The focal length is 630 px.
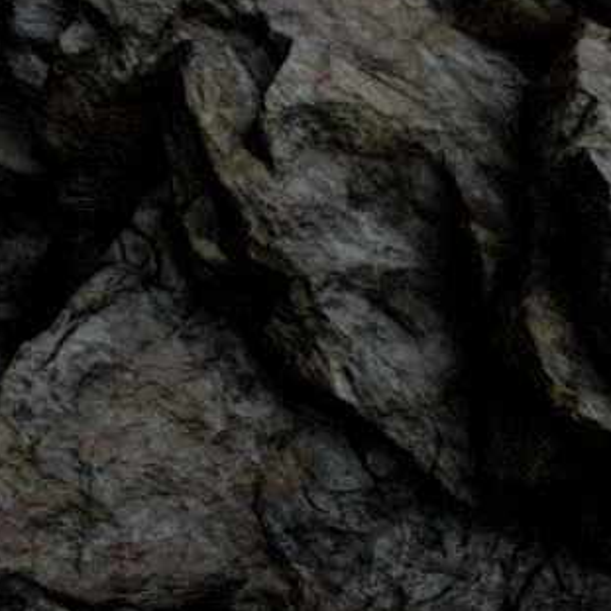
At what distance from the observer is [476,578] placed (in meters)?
4.58

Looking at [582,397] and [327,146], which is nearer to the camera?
[582,397]

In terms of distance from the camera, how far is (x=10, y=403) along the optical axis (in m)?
4.95

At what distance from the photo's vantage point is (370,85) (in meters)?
5.36

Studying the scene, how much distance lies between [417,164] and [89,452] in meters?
3.31

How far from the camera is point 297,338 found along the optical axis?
203 inches

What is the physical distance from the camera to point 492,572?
181 inches

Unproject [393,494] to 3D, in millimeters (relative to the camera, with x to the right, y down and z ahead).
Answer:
(716, 1425, 5018)

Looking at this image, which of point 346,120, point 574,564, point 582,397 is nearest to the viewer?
point 582,397

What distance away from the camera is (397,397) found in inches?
193

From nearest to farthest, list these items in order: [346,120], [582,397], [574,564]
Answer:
[582,397], [574,564], [346,120]

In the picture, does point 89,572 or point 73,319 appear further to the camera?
point 73,319

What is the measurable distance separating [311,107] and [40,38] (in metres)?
3.18

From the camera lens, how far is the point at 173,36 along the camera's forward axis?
5.84m

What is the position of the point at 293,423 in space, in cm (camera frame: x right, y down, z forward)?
(-5, 89, 519)

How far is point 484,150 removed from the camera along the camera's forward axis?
534cm

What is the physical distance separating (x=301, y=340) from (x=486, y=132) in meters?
2.48

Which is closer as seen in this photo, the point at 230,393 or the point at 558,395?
the point at 558,395

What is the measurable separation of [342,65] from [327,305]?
7.10 ft

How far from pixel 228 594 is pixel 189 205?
2974mm

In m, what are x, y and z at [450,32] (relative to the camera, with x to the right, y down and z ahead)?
(1.45, -2.76, 5.90)

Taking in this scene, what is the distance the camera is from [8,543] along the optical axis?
458 centimetres

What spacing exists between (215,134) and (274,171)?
2.17 ft
